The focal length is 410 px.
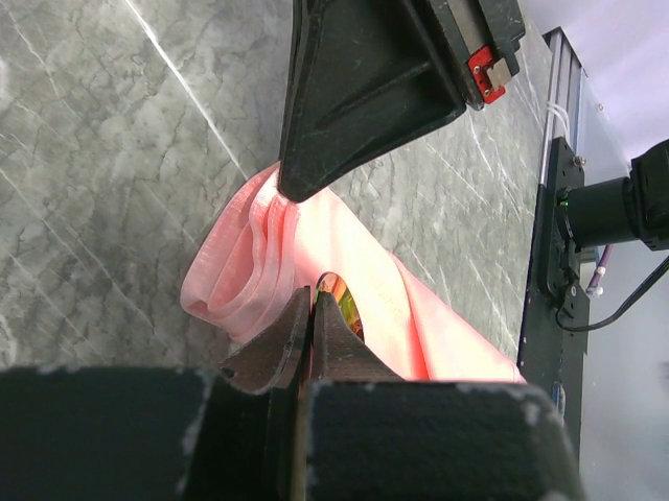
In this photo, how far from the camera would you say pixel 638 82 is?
22.47 inches

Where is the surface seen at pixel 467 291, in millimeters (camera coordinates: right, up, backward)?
(99, -28, -299)

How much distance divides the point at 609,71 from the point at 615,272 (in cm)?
28.7

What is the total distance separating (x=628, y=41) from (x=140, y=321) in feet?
2.193

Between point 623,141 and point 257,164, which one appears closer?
point 257,164

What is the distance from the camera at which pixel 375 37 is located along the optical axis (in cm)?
13.2

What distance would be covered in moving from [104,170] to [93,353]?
6.7 cm

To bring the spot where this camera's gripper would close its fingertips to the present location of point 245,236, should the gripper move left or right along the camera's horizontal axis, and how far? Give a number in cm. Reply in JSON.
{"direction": "left", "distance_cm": 3.1}

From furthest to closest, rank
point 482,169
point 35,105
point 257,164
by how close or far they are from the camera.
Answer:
point 482,169 → point 257,164 → point 35,105

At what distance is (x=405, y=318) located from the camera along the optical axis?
0.735 feet

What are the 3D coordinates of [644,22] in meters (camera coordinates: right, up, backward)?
(0.389, 0.289, -0.507)

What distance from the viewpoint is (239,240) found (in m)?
0.171

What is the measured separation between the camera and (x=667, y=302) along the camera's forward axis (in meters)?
0.700

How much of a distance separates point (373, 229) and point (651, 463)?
528 millimetres

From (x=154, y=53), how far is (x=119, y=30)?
0.014 m

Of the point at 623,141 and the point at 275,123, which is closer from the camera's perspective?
the point at 275,123

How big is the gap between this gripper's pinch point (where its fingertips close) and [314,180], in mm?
50

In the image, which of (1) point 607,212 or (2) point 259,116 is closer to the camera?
(2) point 259,116

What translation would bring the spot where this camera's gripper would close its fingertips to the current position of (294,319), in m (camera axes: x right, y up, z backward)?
(-0.005, 0.000, 0.039)

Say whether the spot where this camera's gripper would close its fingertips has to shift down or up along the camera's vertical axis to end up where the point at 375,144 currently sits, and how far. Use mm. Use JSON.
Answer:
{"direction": "up", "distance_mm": 59}

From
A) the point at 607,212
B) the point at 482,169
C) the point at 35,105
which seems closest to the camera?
the point at 35,105

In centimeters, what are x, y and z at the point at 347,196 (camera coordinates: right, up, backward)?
(0.8, 3.2, -23.4)

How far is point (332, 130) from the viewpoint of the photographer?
14.9cm

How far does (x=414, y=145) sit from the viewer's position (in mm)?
286

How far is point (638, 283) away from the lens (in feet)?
1.912

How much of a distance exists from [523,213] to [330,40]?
310 millimetres

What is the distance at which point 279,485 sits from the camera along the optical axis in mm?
71
